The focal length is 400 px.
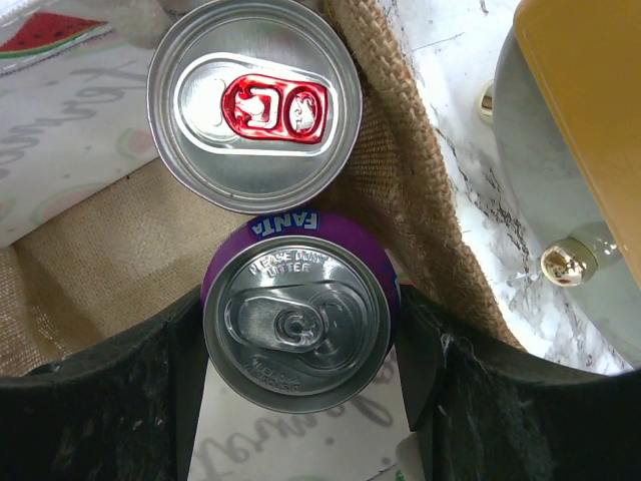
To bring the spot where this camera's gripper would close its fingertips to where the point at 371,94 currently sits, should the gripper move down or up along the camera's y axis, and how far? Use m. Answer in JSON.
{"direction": "up", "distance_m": 0.053}

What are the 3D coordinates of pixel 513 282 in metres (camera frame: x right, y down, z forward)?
(0.121, 0.025, 0.248)

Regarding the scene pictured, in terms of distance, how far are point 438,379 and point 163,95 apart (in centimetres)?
9.0

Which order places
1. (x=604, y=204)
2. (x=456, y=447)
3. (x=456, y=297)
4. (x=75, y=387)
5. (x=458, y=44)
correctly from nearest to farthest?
1. (x=75, y=387)
2. (x=456, y=447)
3. (x=456, y=297)
4. (x=604, y=204)
5. (x=458, y=44)

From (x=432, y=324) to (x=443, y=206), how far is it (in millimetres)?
31

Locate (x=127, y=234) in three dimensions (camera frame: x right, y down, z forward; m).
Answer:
(-0.113, -0.004, 0.227)

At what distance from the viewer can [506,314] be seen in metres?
0.251

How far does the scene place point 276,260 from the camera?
4.14 inches

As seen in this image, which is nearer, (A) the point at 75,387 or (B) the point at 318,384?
(A) the point at 75,387

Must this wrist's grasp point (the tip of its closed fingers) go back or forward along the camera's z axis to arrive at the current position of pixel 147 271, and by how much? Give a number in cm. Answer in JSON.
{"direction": "forward", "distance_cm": 8.2}

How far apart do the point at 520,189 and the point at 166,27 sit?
0.185 meters

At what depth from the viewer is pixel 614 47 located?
0.328ft

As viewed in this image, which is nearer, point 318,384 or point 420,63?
point 318,384

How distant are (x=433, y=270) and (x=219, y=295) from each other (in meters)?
0.059

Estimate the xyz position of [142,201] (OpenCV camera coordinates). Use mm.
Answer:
(-103, -23, 224)

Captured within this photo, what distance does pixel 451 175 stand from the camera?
0.234 m

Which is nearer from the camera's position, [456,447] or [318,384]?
[456,447]

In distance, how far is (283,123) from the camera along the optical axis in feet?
0.302

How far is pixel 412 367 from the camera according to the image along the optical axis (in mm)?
116

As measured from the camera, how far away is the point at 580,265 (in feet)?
0.583

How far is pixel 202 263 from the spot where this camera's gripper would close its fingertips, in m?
0.105

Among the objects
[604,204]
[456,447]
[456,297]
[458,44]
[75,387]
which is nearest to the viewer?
[75,387]

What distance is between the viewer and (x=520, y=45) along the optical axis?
0.432ft

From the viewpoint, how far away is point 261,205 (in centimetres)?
9.7

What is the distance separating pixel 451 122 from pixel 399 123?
160 mm

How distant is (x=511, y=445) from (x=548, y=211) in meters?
0.159

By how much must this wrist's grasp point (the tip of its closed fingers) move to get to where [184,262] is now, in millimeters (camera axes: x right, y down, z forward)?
(-74, -7, 83)
